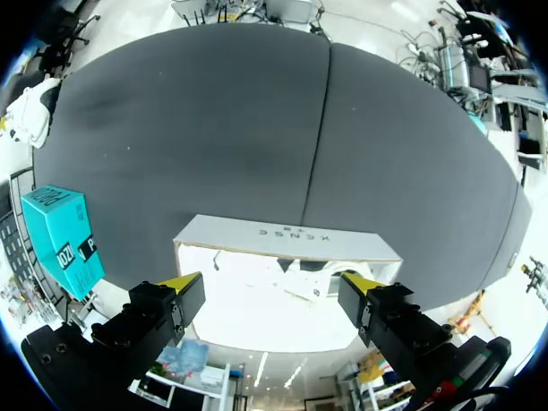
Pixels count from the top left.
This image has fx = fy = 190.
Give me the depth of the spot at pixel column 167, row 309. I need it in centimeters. The depth is 6.1 centimeters.
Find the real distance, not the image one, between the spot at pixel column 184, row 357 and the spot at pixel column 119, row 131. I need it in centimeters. About 222.8 centimeters, straight-line.
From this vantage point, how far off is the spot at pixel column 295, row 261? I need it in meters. Maybe 0.297 meters.
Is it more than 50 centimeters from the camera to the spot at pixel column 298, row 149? No.
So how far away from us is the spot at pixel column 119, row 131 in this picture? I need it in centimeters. It's roughly 28.4 centimeters from the lens.
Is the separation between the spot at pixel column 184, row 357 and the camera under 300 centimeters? Yes.
